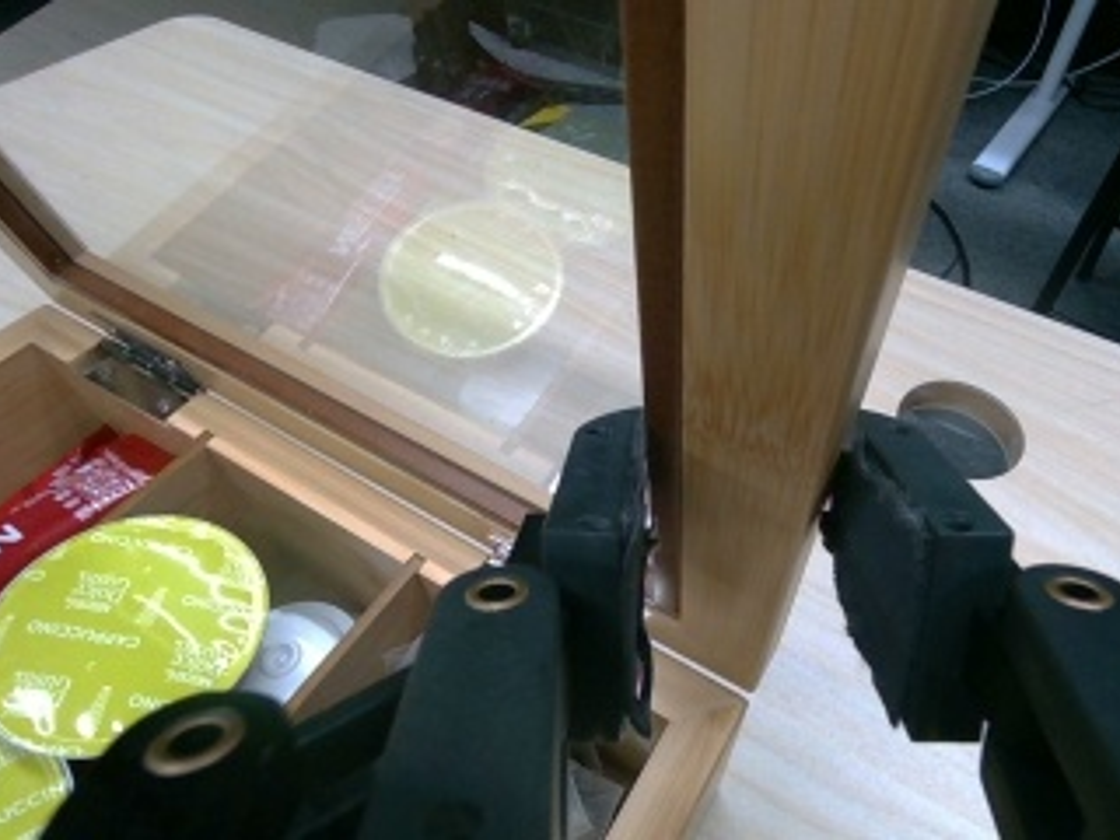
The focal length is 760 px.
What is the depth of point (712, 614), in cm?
12.8
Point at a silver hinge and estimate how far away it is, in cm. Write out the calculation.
Pixel: (131, 369)
Opposite edges: (132, 400), (160, 351)
Apparent size = sqrt((160 - 132)^2 + (400 - 351)^2) = 56 px
Physical size: about 1.5 cm
Distance = focal length * physical size / apparent size = 760 * 1.5 / 56 = 20.4 cm
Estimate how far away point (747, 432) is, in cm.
8.3
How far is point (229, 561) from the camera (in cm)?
17.4
